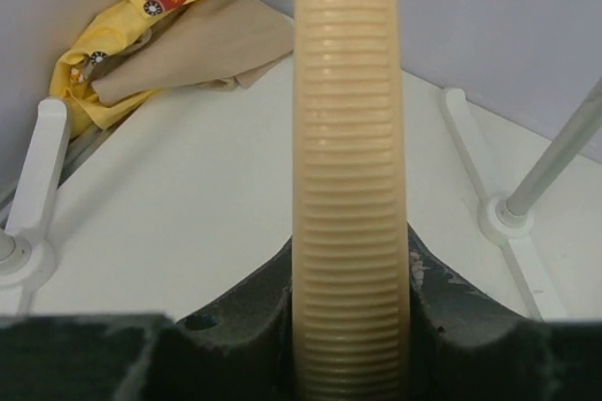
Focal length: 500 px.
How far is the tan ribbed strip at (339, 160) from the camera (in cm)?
9.2
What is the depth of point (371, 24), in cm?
9.1
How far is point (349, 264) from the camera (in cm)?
8.8
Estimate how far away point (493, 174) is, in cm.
59.1
